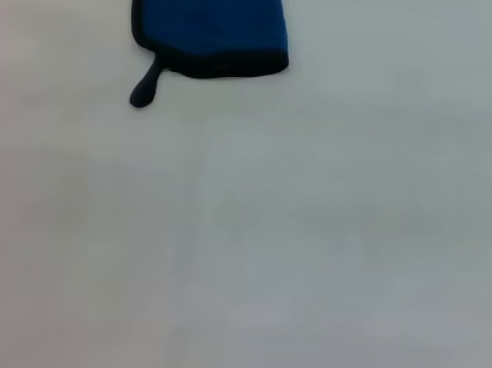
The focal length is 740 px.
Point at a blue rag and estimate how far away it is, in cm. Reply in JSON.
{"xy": [207, 7], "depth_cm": 56.8}
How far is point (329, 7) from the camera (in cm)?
58.3
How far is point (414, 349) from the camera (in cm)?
46.0
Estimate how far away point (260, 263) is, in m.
0.481
